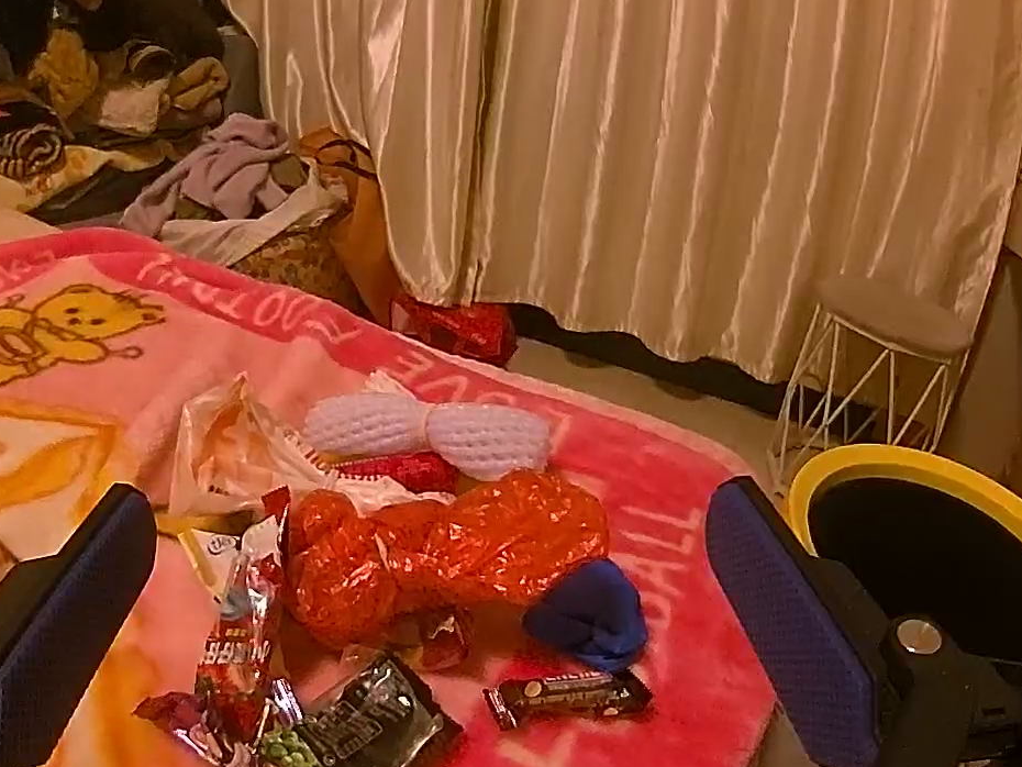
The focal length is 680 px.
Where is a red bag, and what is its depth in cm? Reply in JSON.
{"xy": [457, 326], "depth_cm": 167.1}
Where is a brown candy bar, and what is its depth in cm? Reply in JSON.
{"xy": [567, 697], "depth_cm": 25.4}
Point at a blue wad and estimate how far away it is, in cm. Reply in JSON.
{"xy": [589, 618], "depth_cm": 29.6}
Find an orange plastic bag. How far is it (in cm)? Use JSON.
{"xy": [446, 559], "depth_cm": 27.1}
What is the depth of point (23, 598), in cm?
7.2
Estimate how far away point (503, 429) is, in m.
0.381
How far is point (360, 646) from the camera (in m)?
0.252
